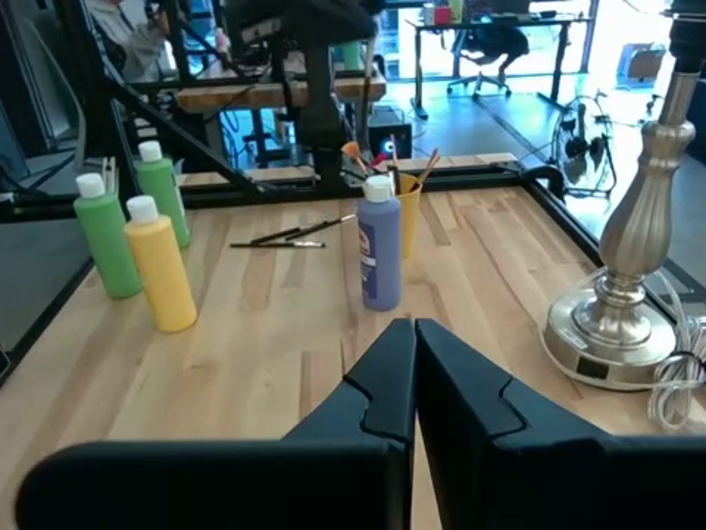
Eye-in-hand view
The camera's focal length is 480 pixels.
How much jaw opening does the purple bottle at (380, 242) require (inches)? 2 in
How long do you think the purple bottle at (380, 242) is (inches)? 7 in
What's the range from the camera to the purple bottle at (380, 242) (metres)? 0.55 m
